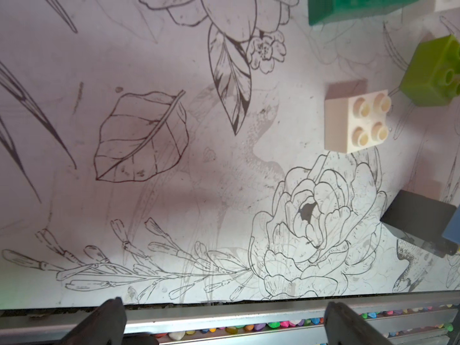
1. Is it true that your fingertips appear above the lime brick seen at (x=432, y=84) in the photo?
No.
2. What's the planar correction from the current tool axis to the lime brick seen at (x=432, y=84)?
You'd move 13.8 cm right and 8.2 cm up.
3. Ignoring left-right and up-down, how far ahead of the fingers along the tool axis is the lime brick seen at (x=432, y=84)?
That'd be 9.9 cm.
